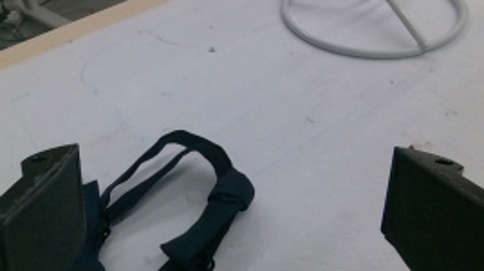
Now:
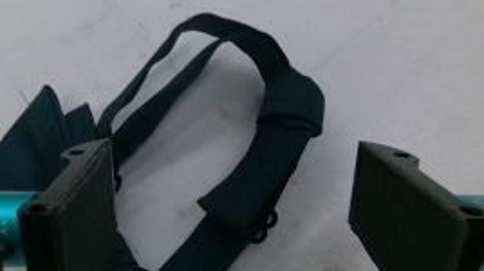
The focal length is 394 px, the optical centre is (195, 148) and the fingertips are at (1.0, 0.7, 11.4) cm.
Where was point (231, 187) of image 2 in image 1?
[184, 239]
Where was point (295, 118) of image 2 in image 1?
[229, 195]
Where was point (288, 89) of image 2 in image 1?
[228, 179]
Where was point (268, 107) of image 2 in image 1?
[213, 189]
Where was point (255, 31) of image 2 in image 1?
[212, 143]
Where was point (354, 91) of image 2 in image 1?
[279, 191]
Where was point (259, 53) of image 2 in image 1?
[213, 158]
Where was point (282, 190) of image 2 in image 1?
[219, 245]
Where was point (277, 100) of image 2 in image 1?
[220, 185]
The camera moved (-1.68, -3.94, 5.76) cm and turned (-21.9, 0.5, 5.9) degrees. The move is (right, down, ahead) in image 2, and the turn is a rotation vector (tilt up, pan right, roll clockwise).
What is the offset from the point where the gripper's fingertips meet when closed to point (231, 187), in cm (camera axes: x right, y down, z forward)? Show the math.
Match in image 1: (184, 239)
Lens distortion: small
With the camera's turn undone = (184, 239) rotated by (21.9, -0.5, -5.9) degrees = (182, 87)
Shift in y = 87 - 187 = -100 px
Pixels from centre = 87 - 148 = -61 px
Depth = (focal length * move down - pixels from centre * move ahead) / shift = (394 * (-3.94) - (-61) * 5.76) / (-100) = (-1552.36 - (-351.36)) / (-100) = -1201 / (-100) = 12.0 cm
Right of the camera = (x - centre x) * depth / focal length = (231 - 195) * 12.0 / 394 = 1.1 cm
Down from the camera = (y - centre y) * depth / focal length = (187 - 148) * 12.0 / 394 = 1.2 cm
From the fingertips = (right, down, depth) - fingertips = (1.1, 1.2, 12.0) - (1.0, 0.7, 11.4) = (0.1, 0.5, 0.6) cm
Would closing now pinch that exact spot? yes
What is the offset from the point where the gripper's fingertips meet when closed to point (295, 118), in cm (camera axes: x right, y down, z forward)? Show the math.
Match in image 1: (229, 195)
Lens distortion: small
With the camera's turn undone = (229, 195) rotated by (21.9, -0.5, -5.9) degrees = (223, 38)
Shift in y = 38 - 118 = -80 px
Pixels from centre = 38 - 148 = -110 px
Depth = (focal length * move down - pixels from centre * move ahead) / shift = (394 * (-3.94) - (-110) * 5.76) / (-80) = (-1552.36 - (-633.6)) / (-80) = -918.76 / (-80) = 11.5 cm
Right of the camera = (x - centre x) * depth / focal length = (295 - 195) * 11.5 / 394 = 2.9 cm
Down from the camera = (y - centre y) * depth / focal length = (118 - 148) * 11.5 / 394 = -0.9 cm
From the fingertips = (right, down, depth) - fingertips = (2.9, -0.9, 11.5) - (1.0, 0.7, 11.4) = (1.9, -1.6, 0.1) cm
Would closing now pinch that exact spot? maybe
